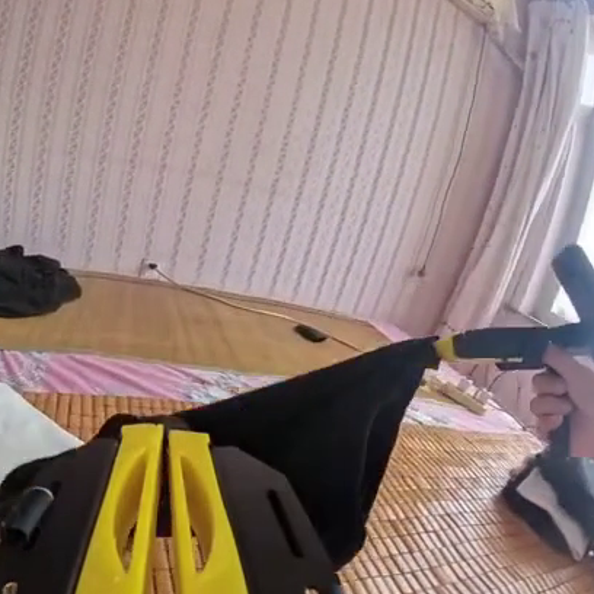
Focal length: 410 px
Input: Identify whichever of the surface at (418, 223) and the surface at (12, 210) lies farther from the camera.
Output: surface at (418, 223)
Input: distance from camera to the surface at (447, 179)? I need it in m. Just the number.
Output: 2.34
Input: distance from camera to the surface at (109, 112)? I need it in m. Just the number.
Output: 1.59
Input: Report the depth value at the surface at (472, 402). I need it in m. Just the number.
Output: 1.58
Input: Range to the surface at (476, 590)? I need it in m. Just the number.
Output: 0.58
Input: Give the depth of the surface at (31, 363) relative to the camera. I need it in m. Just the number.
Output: 0.77
